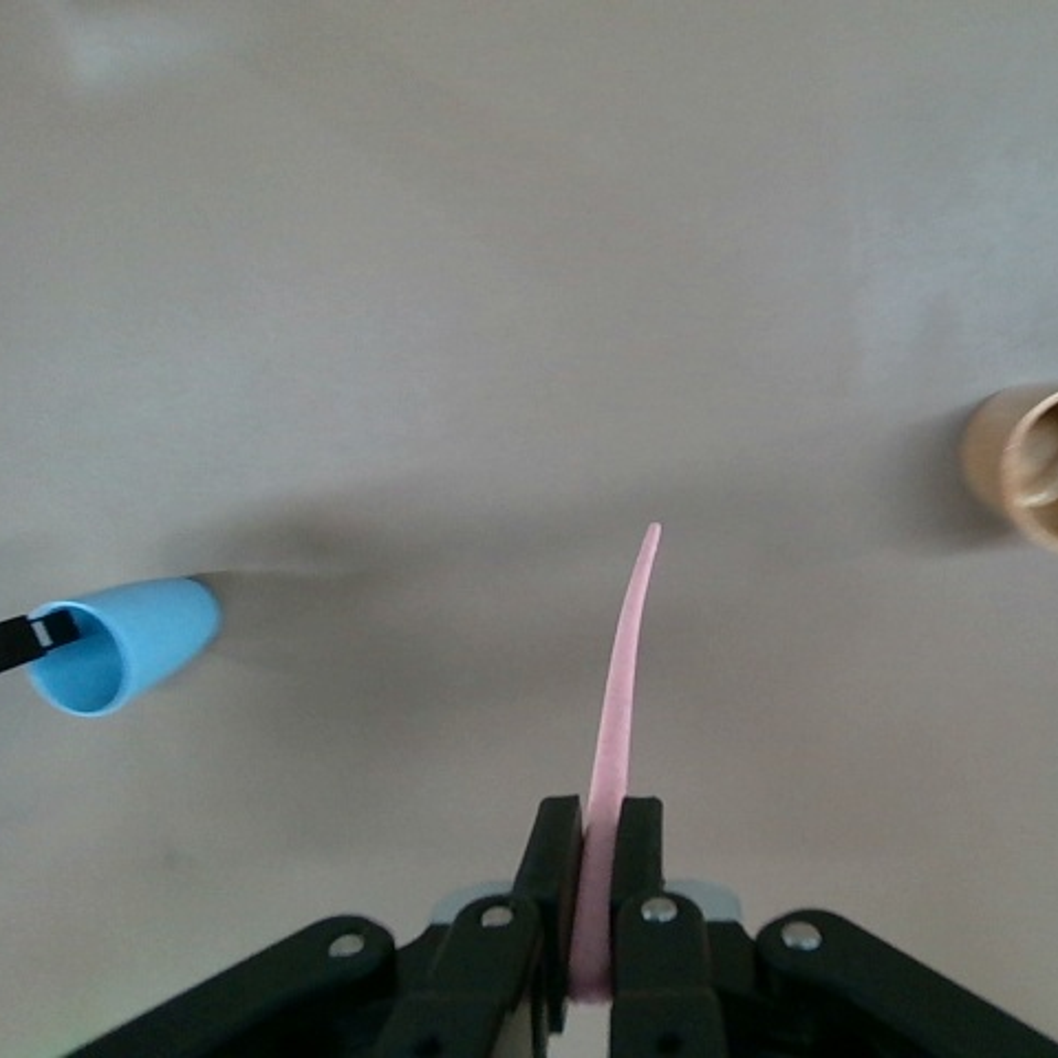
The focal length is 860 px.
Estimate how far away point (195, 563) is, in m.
0.625
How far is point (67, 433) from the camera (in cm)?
62.3
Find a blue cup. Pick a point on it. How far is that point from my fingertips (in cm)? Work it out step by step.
Where the fingertips would meet: at (599, 843), depth ≈ 16.4 cm
Blue cup: at (148, 627), depth ≈ 54.2 cm
Forward = object depth − fingertip depth = 54.2 − 16.4 = 37.8 cm
Right of the fingertips ≈ -31.4 cm
Down from the fingertips ≈ 0.1 cm
Straight-line distance = √(forward² + right² + down²) = √(37.8² + (-31.4)² + 0.1²) = 49.1 cm
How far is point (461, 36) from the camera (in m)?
0.524
